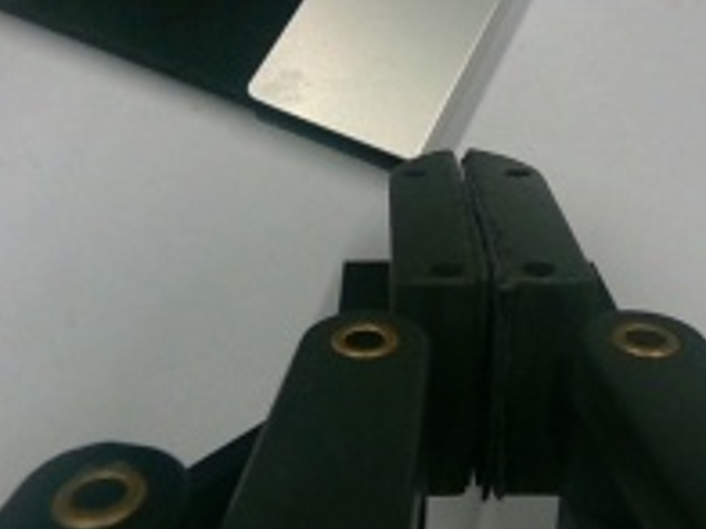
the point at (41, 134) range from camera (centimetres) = 13
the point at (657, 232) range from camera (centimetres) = 11
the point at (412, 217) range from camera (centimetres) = 9
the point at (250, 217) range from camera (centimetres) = 12
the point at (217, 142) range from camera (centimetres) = 12
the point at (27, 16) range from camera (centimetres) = 14
